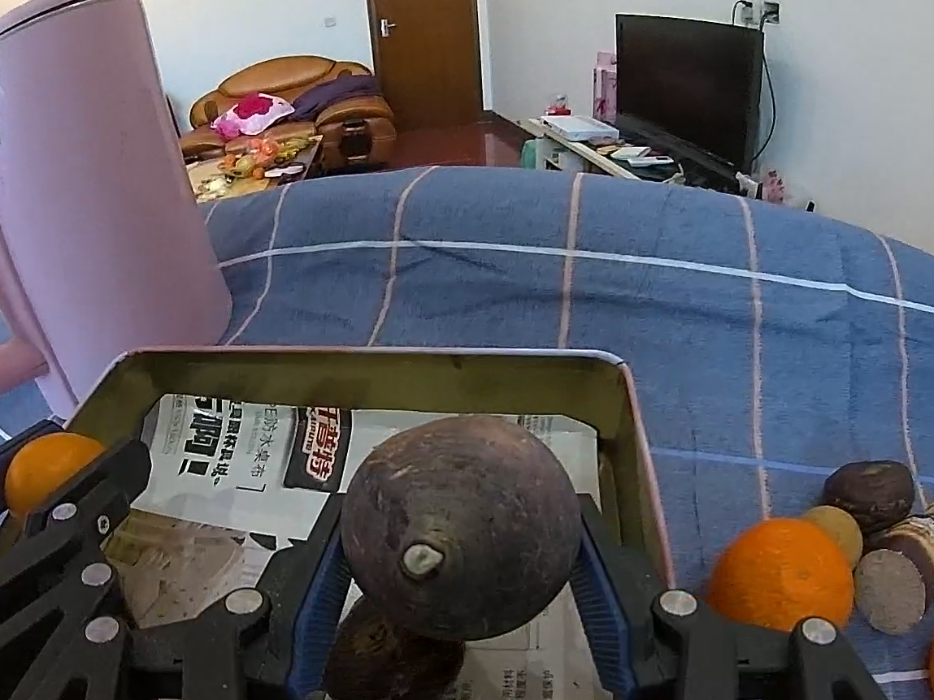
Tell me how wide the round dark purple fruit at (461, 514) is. Roughly 4.5 cm.
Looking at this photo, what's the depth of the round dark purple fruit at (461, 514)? Roughly 8.2 cm.
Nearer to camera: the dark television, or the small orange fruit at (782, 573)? The small orange fruit.
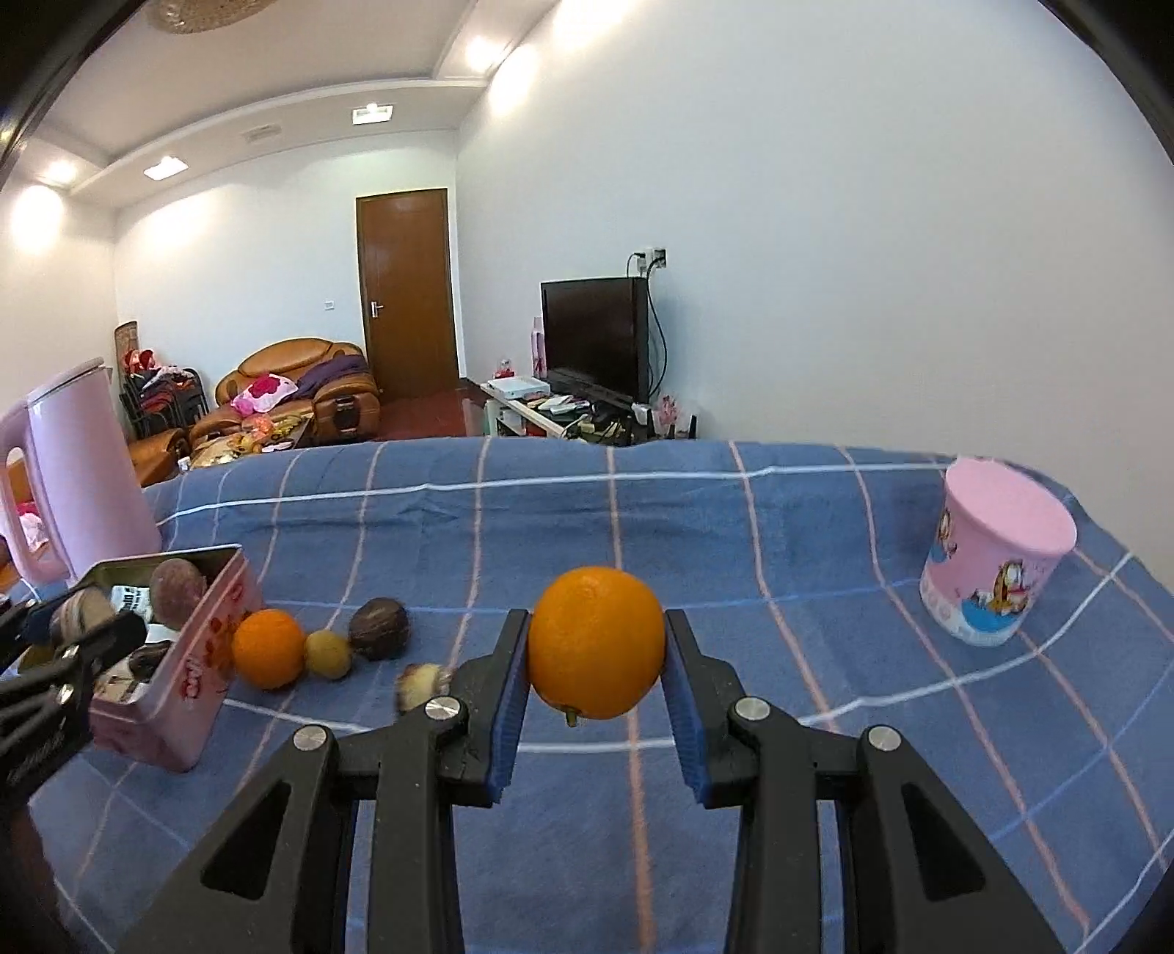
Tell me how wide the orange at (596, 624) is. Roughly 3.2 cm.
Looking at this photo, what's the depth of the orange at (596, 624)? Roughly 9.9 cm.
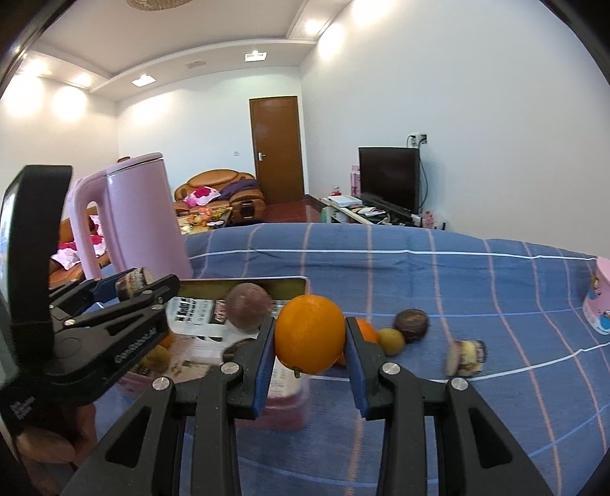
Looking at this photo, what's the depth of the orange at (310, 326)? Roughly 9.9 cm.
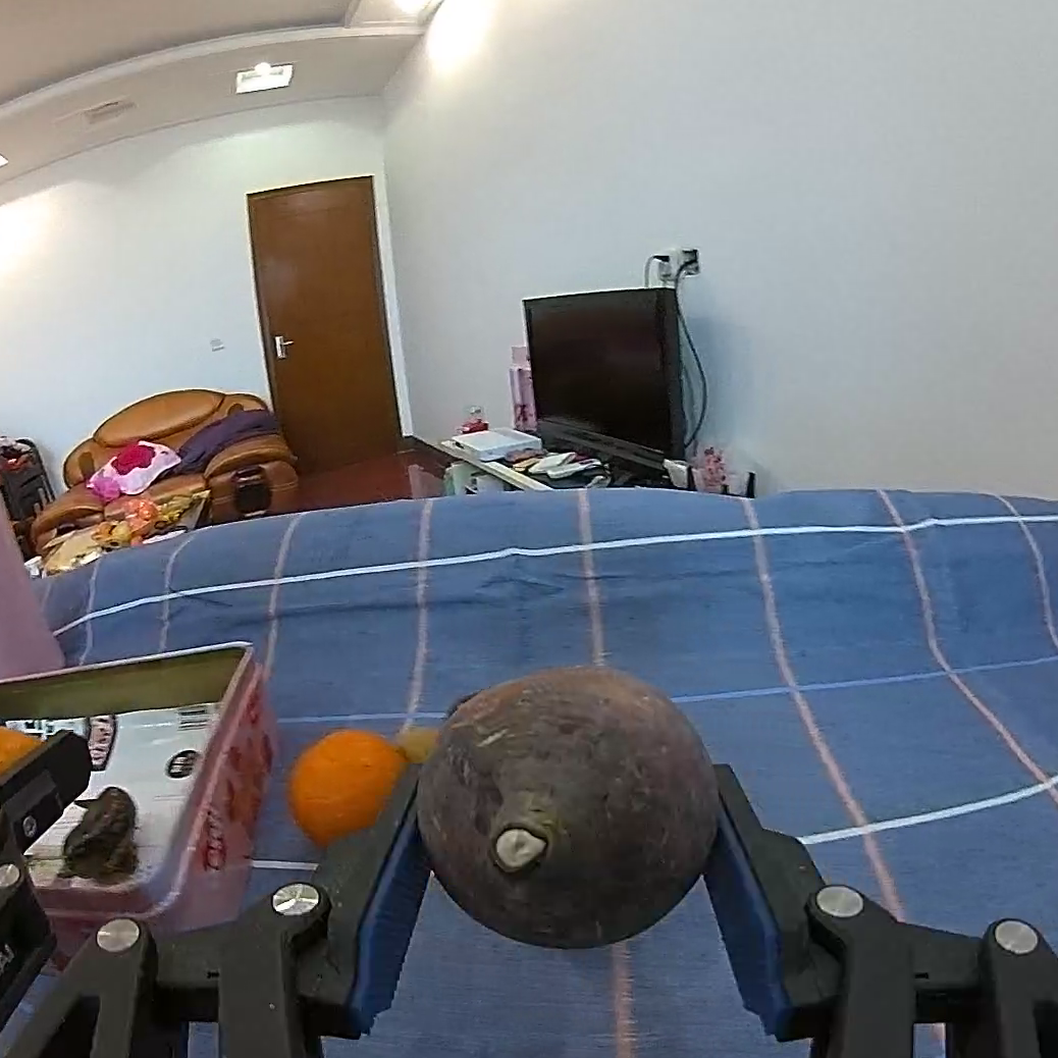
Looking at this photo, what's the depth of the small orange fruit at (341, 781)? Roughly 20.1 cm.
